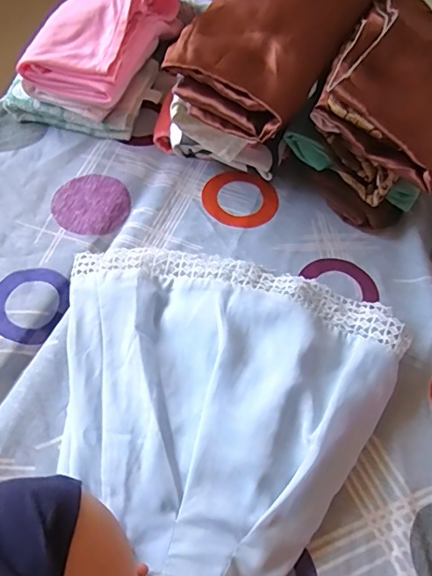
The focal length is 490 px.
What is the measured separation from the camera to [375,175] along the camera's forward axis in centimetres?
54.7

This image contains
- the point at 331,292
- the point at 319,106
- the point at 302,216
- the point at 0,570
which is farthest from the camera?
the point at 302,216

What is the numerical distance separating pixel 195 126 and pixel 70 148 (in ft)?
0.650

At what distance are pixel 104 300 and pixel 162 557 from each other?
0.245 meters

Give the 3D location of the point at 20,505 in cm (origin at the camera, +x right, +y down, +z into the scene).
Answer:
(-11.2, 12.5, 28.3)

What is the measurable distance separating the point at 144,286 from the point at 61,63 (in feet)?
0.959

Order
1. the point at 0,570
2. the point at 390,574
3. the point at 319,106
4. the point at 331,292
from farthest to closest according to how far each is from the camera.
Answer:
the point at 331,292
the point at 319,106
the point at 390,574
the point at 0,570

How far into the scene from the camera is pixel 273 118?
1.591ft

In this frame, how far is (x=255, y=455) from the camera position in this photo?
43.3 cm

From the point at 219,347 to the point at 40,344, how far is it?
0.198 metres

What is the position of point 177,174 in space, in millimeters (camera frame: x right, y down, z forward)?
(-50, -148, 637)

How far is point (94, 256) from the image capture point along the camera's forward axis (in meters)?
0.549

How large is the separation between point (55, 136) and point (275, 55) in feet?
1.069

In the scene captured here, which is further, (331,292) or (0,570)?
(331,292)

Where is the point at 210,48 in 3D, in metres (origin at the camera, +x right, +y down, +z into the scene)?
(-0.006, -0.244, 0.500)

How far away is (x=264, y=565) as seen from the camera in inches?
16.10

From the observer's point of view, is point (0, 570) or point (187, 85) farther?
point (187, 85)

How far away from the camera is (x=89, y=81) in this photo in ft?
1.897

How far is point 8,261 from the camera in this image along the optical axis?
561mm

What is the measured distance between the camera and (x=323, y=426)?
442 mm

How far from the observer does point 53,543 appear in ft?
0.899

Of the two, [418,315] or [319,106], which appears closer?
[319,106]

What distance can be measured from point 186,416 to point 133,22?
496 millimetres
